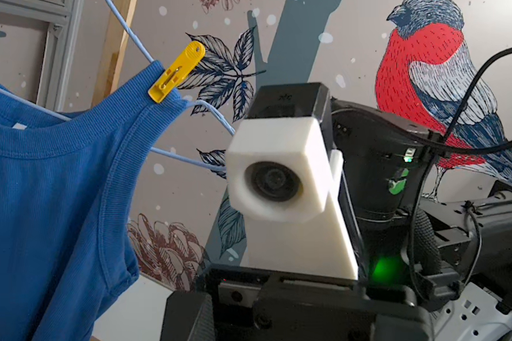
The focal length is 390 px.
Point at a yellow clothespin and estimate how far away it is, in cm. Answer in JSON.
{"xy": [179, 71], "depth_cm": 30.0}
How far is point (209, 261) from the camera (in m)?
0.86
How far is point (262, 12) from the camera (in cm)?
70.5
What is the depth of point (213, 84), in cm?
75.9
